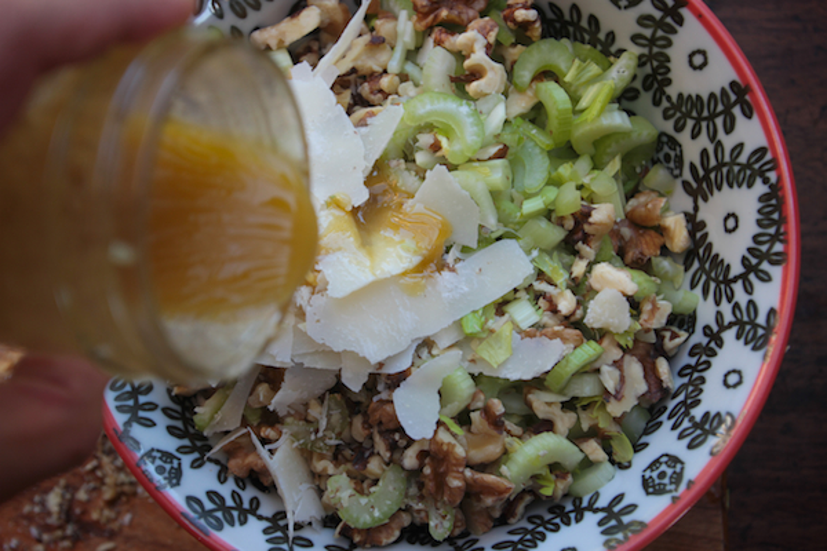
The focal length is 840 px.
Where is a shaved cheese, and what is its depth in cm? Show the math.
Position in the image: (422, 312)
Opposite edges: (314, 339), (529, 265)
Size in pixels = sqrt((529 - 314)**2 + (339 - 265)**2) = 227 px
Actual size ~ 6.2 cm
Depth = focal length * actual size / size in pixels = 840 * 6.2 / 227 = 22.9 cm
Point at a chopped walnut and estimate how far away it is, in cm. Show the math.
Position in the image: (444, 469)
Opposite edges: (441, 426), (447, 504)
Size in pixels = sqrt((447 - 441)**2 + (504 - 426)**2) = 78 px
Actual size ~ 2.2 cm
Depth = focal length * actual size / size in pixels = 840 * 2.2 / 78 = 23.7 cm
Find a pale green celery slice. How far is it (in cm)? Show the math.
Position in the image: (540, 456)
Opposite edges: (503, 470), (576, 446)
Size in pixels = sqrt((576 - 503)**2 + (470 - 446)**2) = 77 px
Actual size ~ 2.1 cm
Depth = focal length * actual size / size in pixels = 840 * 2.1 / 77 = 22.9 cm
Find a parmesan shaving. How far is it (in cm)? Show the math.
Position in the image: (423, 396)
Opposite edges: (405, 433), (450, 350)
Size in pixels = sqrt((450 - 405)**2 + (433 - 350)**2) = 94 px
Actual size ~ 2.5 cm
Depth = focal length * actual size / size in pixels = 840 * 2.5 / 94 = 22.3 cm
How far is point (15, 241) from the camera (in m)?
0.163
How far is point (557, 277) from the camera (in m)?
0.242
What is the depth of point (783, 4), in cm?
29.2
